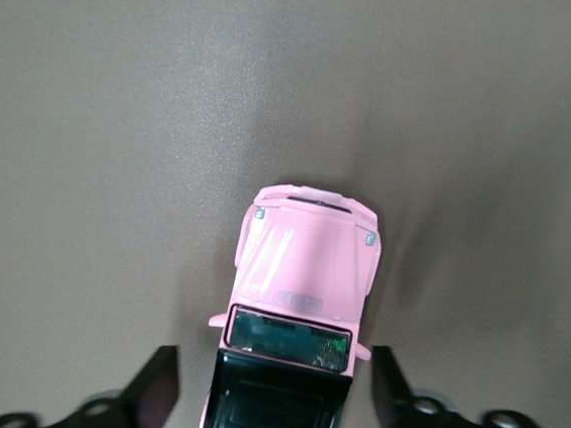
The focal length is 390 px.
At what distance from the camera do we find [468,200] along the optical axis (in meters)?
0.15

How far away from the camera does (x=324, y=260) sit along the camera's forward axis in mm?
133

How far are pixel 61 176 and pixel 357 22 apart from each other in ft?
0.44

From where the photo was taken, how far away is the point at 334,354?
0.413 ft

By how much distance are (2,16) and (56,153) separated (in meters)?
0.05

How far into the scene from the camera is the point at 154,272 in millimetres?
169

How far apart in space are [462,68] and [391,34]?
1.18 inches

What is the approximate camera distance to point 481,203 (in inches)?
6.08

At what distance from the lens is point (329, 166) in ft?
0.51

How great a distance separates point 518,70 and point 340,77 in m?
0.07

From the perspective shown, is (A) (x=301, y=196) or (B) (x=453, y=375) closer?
(A) (x=301, y=196)

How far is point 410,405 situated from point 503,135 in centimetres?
10.6

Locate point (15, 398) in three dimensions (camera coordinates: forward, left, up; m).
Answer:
(0.185, 0.124, -0.085)

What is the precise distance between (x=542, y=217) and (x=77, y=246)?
0.19m

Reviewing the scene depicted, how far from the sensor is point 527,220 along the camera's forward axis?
154mm

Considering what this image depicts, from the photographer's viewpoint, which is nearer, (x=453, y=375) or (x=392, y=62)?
(x=392, y=62)

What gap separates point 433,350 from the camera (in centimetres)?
16.7

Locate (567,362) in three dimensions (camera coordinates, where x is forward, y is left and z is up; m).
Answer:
(0.164, -0.122, -0.064)

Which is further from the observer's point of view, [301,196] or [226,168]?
[226,168]

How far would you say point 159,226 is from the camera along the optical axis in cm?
16.5

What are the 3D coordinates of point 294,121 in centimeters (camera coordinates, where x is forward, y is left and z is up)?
(15.4, -0.3, 3.6)
